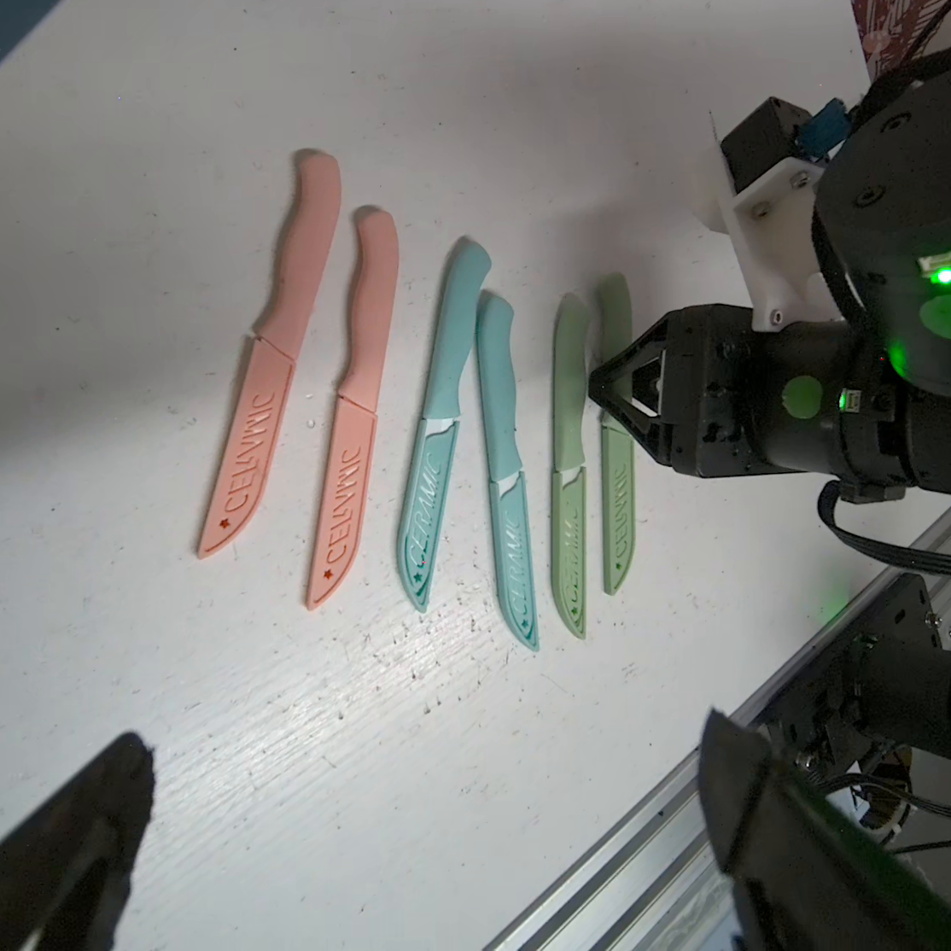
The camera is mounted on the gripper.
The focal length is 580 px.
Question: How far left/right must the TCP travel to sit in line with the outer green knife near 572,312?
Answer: Right: 8 cm.

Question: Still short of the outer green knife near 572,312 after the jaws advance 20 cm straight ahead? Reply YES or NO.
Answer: YES.

